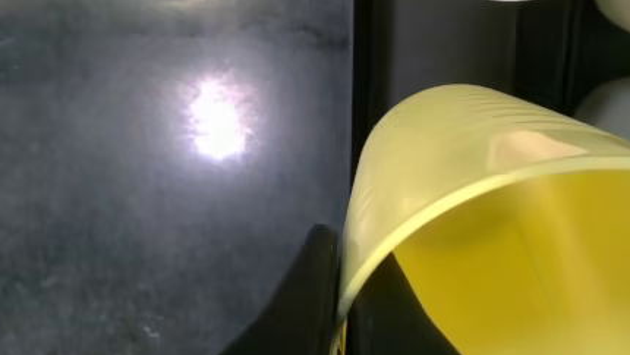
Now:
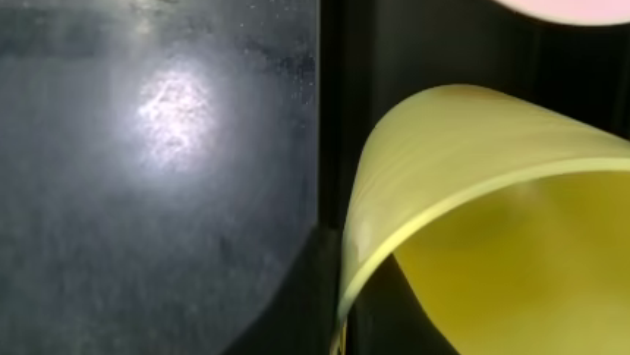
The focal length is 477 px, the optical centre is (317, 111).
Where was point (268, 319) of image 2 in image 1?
on the gripper
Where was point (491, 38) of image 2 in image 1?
[482, 24]
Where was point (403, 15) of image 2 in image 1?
[416, 6]
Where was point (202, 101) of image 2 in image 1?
[267, 69]
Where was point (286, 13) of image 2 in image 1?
[329, 5]
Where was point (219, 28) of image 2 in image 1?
[280, 15]
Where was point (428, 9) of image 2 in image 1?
[434, 2]
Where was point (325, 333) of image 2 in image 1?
on the gripper
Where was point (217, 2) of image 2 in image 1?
out of view
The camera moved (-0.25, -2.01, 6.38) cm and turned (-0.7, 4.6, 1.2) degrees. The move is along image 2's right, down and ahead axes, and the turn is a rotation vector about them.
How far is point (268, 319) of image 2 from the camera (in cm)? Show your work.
Match in image 1: it moves with the camera, so can't triangulate
Depth by eye ≈ 7.0 cm
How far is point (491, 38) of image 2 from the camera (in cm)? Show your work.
Match in image 1: (482, 24)
Lens distortion: small
With the camera's turn undone = (482, 24) rotated by (0.7, -4.6, -1.2) degrees = (439, 17)
Parallax in x = 439 - 491 = -52 px
Pixels from centre = 439 - 317 = 122 px
Depth = (focal length · move right - pixels from centre · move ahead) / parallax = (477 · (-0.25) - 122 · 6.38) / (-52) = (-119.25 - 778.36) / (-52) = -897.61 / (-52) = 17.3 cm
